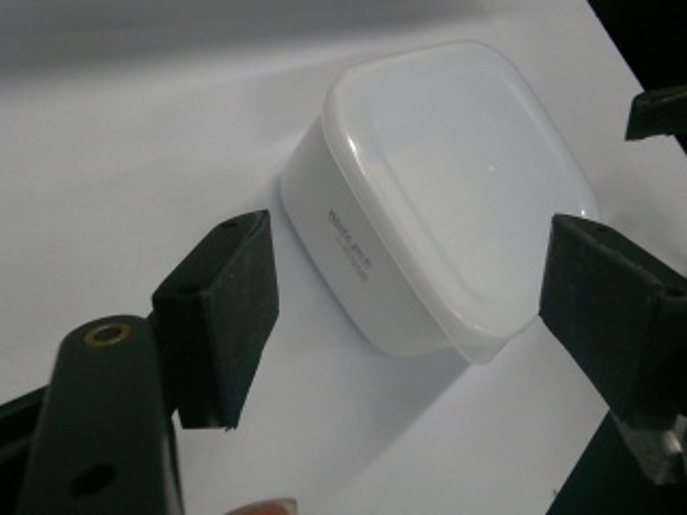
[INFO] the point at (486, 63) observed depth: 0.20 meters
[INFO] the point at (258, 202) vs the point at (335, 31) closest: the point at (258, 202)
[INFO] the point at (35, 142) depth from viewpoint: 0.17 meters
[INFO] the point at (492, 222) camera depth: 0.17 meters
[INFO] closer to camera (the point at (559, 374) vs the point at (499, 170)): the point at (499, 170)
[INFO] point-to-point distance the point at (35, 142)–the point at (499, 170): 0.17 meters
